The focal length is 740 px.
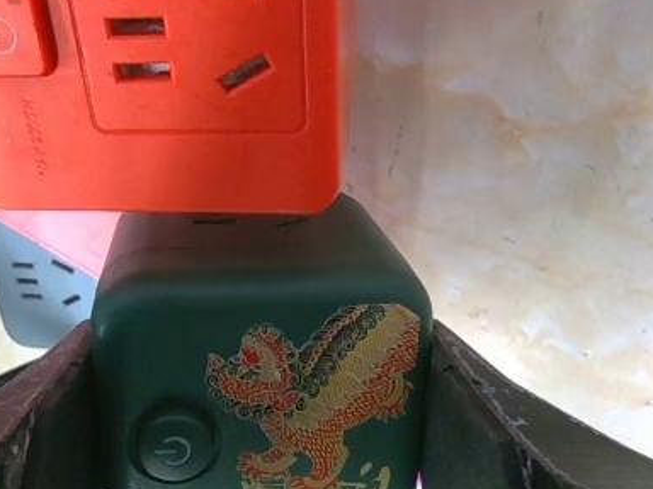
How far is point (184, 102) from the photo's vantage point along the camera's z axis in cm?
10.6

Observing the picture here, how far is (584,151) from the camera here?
0.561 ft

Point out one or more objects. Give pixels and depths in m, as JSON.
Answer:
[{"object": "dark green cube plug", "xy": [259, 396], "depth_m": 0.117}, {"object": "red socket cube", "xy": [133, 5], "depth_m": 0.099}]

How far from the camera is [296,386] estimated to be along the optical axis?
0.118m

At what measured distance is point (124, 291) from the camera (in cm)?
11.2

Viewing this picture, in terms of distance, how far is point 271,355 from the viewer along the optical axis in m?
0.116

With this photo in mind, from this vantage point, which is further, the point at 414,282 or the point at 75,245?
the point at 75,245

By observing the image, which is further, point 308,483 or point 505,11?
point 505,11

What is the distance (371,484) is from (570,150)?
3.63 inches

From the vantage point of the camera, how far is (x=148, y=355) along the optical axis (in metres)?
0.113

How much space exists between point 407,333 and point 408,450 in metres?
0.021

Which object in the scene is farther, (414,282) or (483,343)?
(483,343)

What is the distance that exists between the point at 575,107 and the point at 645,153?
0.018 metres

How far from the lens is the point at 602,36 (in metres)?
0.157

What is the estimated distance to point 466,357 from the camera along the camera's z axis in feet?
0.388

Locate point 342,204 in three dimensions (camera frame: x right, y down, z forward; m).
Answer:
(0.003, -0.008, 0.145)

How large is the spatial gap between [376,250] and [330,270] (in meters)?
0.011

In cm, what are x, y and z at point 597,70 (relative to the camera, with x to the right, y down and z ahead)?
(5.8, -3.8, 16.1)
